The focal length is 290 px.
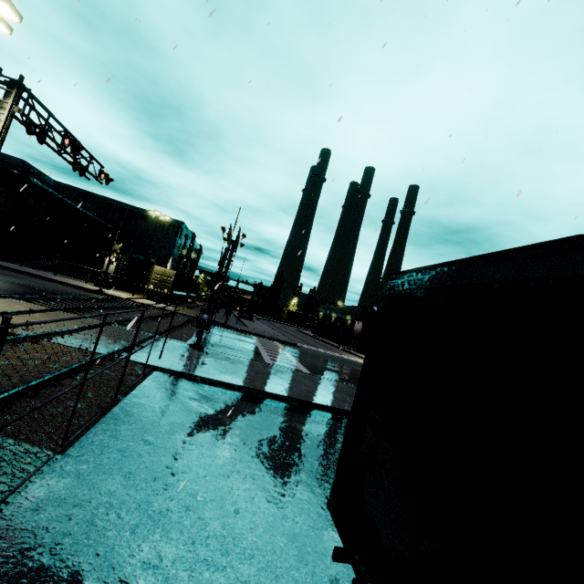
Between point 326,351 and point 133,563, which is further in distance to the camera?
point 326,351

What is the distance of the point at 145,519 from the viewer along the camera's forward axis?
3789 millimetres

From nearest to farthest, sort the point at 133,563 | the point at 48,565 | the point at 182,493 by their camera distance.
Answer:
the point at 48,565, the point at 133,563, the point at 182,493

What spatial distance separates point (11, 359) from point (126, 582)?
629 centimetres

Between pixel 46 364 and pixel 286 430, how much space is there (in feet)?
20.8

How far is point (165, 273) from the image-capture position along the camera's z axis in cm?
3503

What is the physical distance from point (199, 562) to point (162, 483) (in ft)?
4.58

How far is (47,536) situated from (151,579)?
117cm

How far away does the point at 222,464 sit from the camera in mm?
5762

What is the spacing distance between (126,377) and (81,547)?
5355 millimetres

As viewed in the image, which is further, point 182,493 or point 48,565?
point 182,493

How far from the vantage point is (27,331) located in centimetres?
916

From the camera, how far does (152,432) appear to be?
18.5 ft

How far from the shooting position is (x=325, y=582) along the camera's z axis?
3777 millimetres

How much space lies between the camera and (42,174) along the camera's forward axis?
33000 millimetres

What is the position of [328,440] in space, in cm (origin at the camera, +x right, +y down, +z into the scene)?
(108, 435, 857)

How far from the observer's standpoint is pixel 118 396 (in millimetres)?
6488

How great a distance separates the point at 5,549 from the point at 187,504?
2181 mm

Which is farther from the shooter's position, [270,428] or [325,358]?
[325,358]

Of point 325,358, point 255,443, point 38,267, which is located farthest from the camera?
point 38,267

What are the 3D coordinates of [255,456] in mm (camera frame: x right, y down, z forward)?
(-814, 3629, 6434)

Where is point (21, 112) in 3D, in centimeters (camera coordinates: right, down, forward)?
(-1116, -740, 1205)

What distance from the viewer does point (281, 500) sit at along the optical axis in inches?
204
